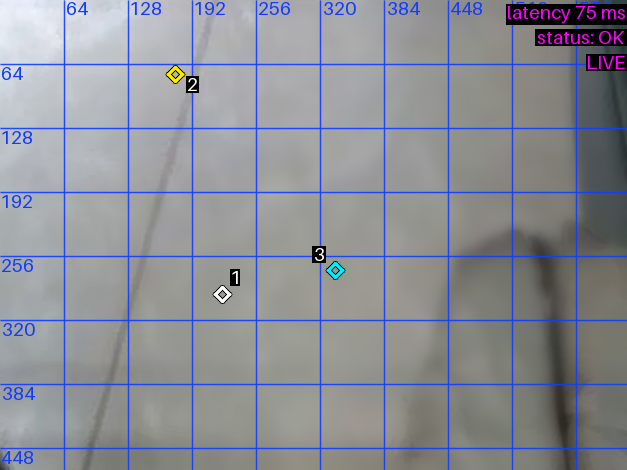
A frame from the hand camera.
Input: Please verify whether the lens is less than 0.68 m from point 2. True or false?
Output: false
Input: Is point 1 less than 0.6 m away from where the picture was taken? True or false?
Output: false
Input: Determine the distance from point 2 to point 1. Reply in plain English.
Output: About 0.4 m.
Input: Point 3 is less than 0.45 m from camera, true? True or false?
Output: false
